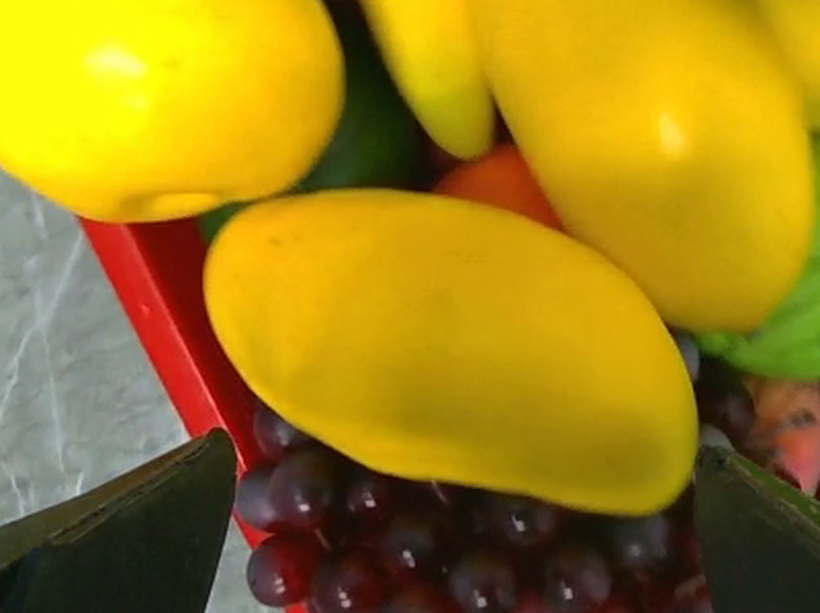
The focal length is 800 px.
To fix the centring error on the yellow pear-shaped fruit at (144,60), should the camera be rotated right or left? -> Left
If the image were mirrored left to right before planning, on which side, right or left, would the yellow pear-shaped fruit at (144,60) appear? -> Right
Would the dark round fruit at (285,560) have a smaller row number than the yellow pear-shaped fruit at (144,60) in an image array where row 0 is the top? -> No
Does the yellow pear-shaped fruit at (144,60) miss out on being the more distant of it and the dark round fruit at (285,560) from the lens? -> Yes
